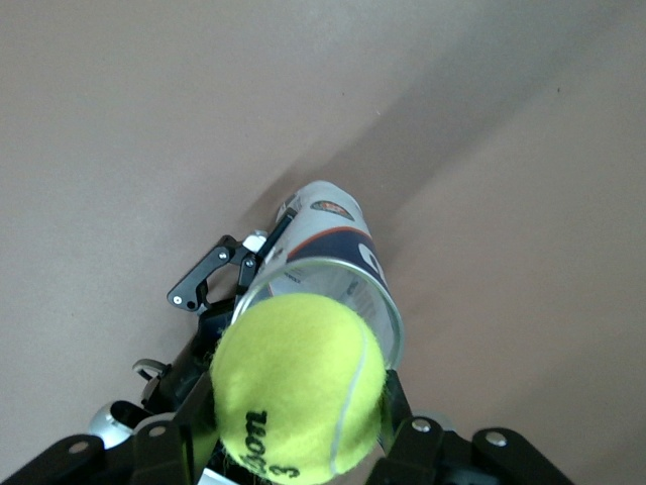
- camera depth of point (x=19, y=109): 32.2 cm
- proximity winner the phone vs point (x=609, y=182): no phone visible
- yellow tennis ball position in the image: (x=298, y=383)
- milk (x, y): no milk in view
